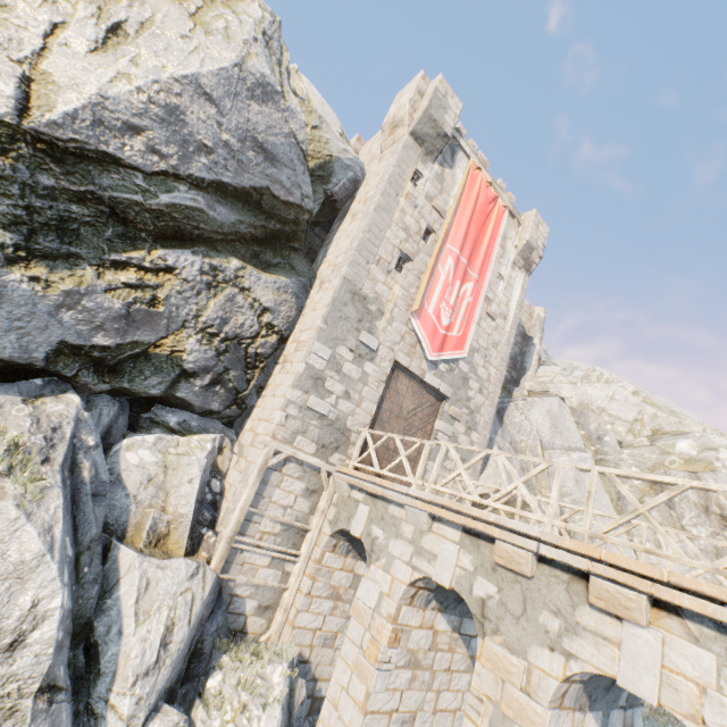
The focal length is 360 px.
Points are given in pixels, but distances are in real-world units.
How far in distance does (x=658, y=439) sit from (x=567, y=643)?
802 inches

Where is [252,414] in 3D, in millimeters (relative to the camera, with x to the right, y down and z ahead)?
(-3411, 1557, 11195)

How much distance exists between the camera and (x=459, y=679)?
831cm

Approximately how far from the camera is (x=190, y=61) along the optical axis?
864cm

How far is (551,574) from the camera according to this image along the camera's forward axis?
221 inches

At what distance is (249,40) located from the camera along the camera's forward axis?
10.2 meters

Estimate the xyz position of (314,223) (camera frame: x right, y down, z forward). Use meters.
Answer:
(-1.88, -5.35, 13.86)

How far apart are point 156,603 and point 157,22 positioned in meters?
13.3

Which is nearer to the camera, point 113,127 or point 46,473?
point 46,473

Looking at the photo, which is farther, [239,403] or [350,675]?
[239,403]

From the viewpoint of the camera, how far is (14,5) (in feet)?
24.0

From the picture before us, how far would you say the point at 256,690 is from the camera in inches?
292

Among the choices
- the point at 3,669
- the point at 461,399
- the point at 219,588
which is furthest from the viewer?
the point at 461,399

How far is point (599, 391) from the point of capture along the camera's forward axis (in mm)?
22047

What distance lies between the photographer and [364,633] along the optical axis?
7551 millimetres

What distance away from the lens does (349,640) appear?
7.73 metres

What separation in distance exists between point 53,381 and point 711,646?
11.3 meters

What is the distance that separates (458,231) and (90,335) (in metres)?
12.6

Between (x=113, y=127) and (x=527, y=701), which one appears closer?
(x=527, y=701)

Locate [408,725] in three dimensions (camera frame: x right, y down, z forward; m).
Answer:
(0.91, 7.31, 7.34)

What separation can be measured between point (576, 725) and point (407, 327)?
33.1ft

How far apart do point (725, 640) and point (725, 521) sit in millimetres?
17052

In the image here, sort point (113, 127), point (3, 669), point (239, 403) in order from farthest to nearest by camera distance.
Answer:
point (239, 403)
point (113, 127)
point (3, 669)
